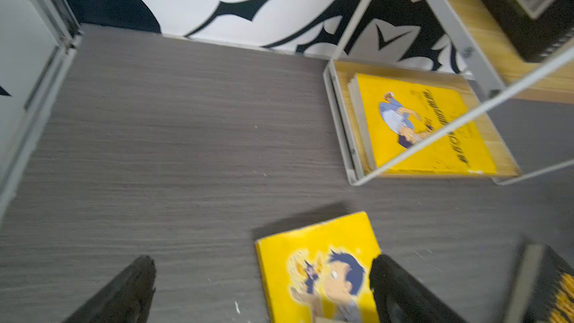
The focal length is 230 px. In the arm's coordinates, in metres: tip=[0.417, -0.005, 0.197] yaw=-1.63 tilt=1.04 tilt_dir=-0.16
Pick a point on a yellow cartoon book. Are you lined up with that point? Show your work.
Yellow cartoon book: pixel (317, 259)
Where the gripper would land if it went straight down: (230, 285)
Error right in the picture: about 0.099 m
Error up in the picture: about 0.024 m
Picture right, in the arm's axes = (cos(yaw), sin(yaw)) = (cos(-1.63), sin(-1.63)) = (-0.059, -0.998)
Picture up, in the arm's axes = (-sin(yaw), cos(yaw)) = (0.998, -0.059)
Move = error right * picture right + error up * picture up = 0.099 * (-0.059, -0.998) + 0.024 * (0.998, -0.059) = (0.018, -0.100) m
New position = tip + move = (0.417, -0.005) + (0.018, -0.100) = (0.435, -0.105) m
Distance to move = sqrt(0.018^2 + (-0.100)^2) = 0.102 m
Lined up (within 0.02 m)? 0.102 >= 0.02, so no
